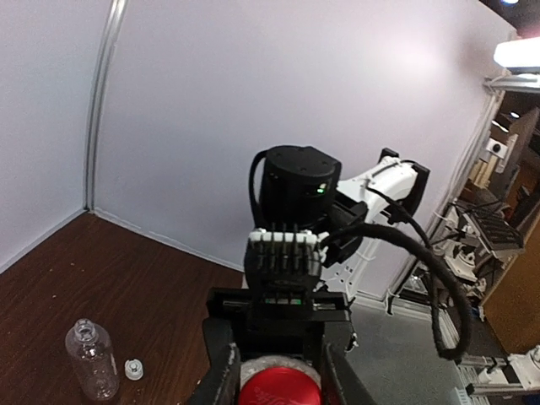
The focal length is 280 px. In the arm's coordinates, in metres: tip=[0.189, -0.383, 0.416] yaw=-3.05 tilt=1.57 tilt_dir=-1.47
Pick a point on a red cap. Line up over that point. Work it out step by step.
Red cap: pixel (265, 392)
Spot straight below the gripper: below the picture
Offset right in the picture ~ -0.007 m
Offset up in the picture ~ -0.022 m (measured parallel to the ground, though from here the point appears above the landing spot)
Picture right, in the arm's axes = (cos(yaw), sin(yaw)) = (cos(-3.05), sin(-3.05)) = (-0.996, -0.091)
Picture up, in the arm's axes = (-sin(yaw), cos(yaw)) = (0.091, -0.996)
Move = offset right * picture right + offset up * picture up = -0.007 * (-0.996, -0.091) + (-0.022) * (0.091, -0.996) = (0.005, 0.023) m
Goal = tip + move = (0.189, -0.383) + (0.005, 0.023) = (0.194, -0.360) m
Distance to move = sqrt(0.005**2 + 0.023**2) = 0.024 m
Lined up already (within 0.02 m)? 0.024 >= 0.02, so no
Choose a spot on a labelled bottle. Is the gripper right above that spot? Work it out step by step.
Labelled bottle: pixel (89, 345)
Spot straight below the gripper: below the picture
Offset right in the picture ~ -0.182 m
Offset up in the picture ~ 0.122 m
Picture right, in the arm's axes = (cos(yaw), sin(yaw)) = (cos(-3.05), sin(-3.05)) = (-0.996, -0.091)
Picture up, in the arm's axes = (-sin(yaw), cos(yaw)) = (0.091, -0.996)
Move = offset right * picture right + offset up * picture up = -0.182 * (-0.996, -0.091) + 0.122 * (0.091, -0.996) = (0.192, -0.105) m
Goal = tip + move = (0.189, -0.383) + (0.192, -0.105) = (0.381, -0.488) m
Distance to move = sqrt(0.192**2 + (-0.105)**2) = 0.219 m
Lined up (within 0.02 m)? 0.219 >= 0.02, so no
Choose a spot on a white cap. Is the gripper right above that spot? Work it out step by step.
White cap: pixel (133, 366)
Spot straight below the gripper: below the picture
Offset right in the picture ~ -0.146 m
Offset up in the picture ~ 0.184 m
Picture right, in the arm's axes = (cos(yaw), sin(yaw)) = (cos(-3.05), sin(-3.05)) = (-0.996, -0.091)
Picture up, in the arm's axes = (-sin(yaw), cos(yaw)) = (0.091, -0.996)
Move = offset right * picture right + offset up * picture up = -0.146 * (-0.996, -0.091) + 0.184 * (0.091, -0.996) = (0.162, -0.170) m
Goal = tip + move = (0.189, -0.383) + (0.162, -0.170) = (0.351, -0.553) m
Distance to move = sqrt(0.162**2 + (-0.170)**2) = 0.235 m
Lined up (within 0.02 m)? 0.235 >= 0.02, so no
